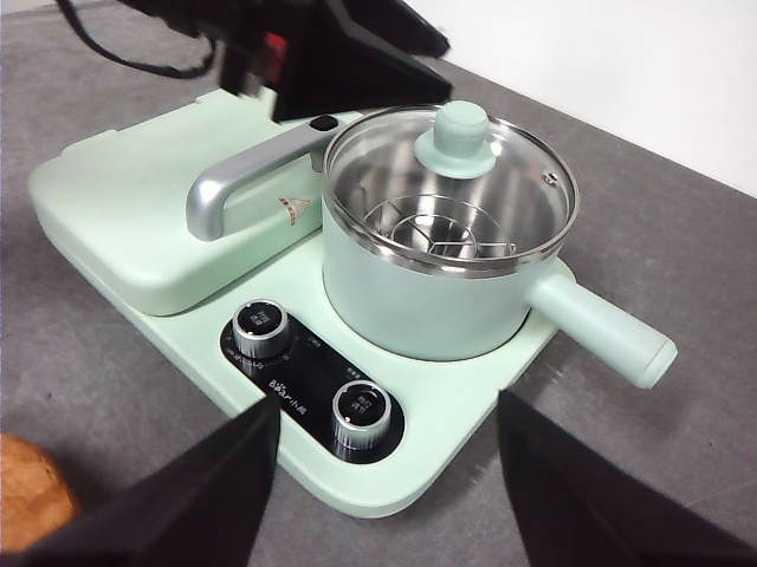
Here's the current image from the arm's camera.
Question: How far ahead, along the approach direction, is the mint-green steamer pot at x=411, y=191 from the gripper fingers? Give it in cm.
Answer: 27.9 cm.

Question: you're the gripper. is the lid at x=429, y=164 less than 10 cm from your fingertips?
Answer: Nope.

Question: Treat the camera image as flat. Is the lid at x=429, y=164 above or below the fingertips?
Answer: Above.

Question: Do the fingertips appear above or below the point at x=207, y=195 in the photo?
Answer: Below.

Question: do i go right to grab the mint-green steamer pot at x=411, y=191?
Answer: Yep.

